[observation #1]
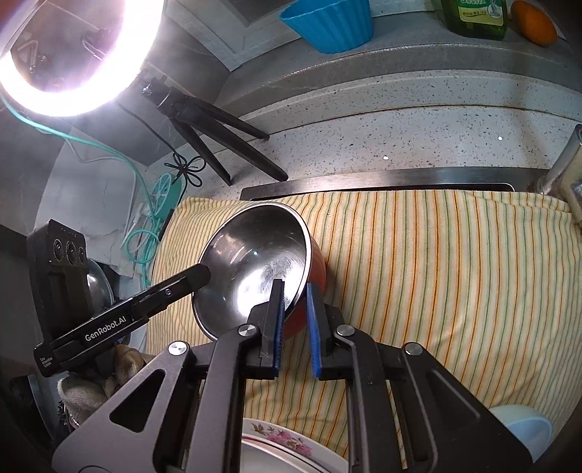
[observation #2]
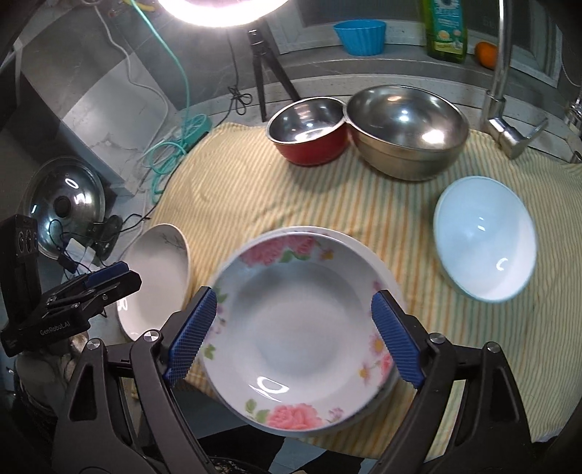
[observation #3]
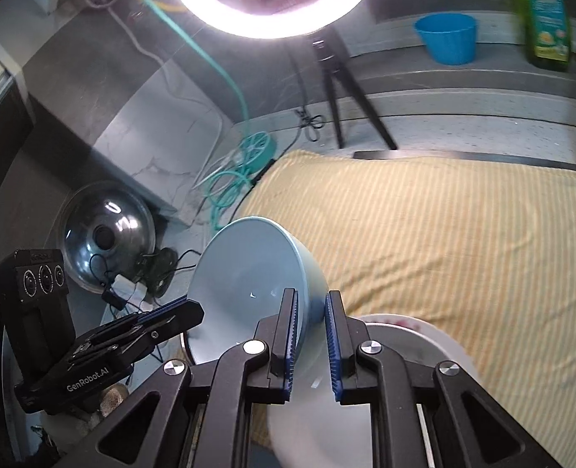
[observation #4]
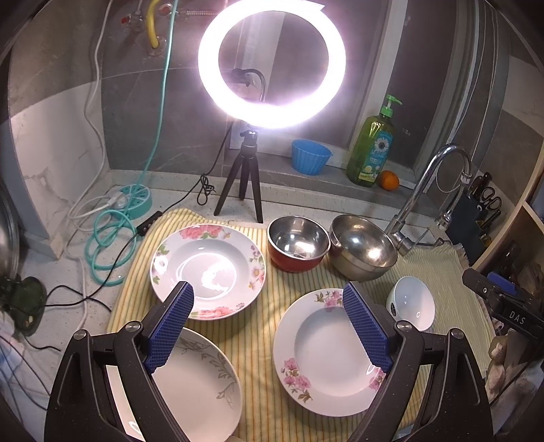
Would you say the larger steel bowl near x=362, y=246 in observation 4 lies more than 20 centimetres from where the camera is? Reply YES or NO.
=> YES
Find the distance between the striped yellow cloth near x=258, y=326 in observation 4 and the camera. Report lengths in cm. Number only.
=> 27.1
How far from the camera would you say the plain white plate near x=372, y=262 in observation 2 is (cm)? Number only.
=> 17.9
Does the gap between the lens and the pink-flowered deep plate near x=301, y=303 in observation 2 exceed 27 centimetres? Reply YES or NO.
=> NO
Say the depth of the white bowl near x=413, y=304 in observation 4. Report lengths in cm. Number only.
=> 30.2
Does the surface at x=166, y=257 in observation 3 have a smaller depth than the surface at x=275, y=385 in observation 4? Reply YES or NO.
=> NO
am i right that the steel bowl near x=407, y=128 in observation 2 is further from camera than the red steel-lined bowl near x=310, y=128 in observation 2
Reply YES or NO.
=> NO
